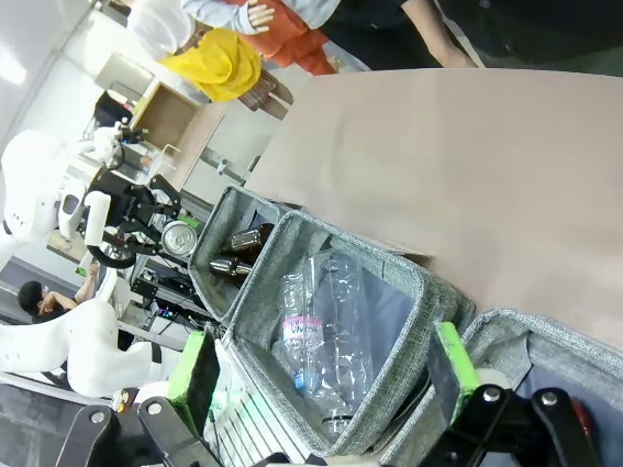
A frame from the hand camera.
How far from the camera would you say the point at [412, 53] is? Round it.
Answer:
108 centimetres
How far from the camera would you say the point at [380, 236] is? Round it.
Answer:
57 centimetres
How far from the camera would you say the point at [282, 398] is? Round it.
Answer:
46 centimetres
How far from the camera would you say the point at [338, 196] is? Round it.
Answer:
69 centimetres
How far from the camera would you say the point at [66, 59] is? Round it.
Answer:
392 centimetres
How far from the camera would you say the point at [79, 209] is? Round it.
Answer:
53 centimetres
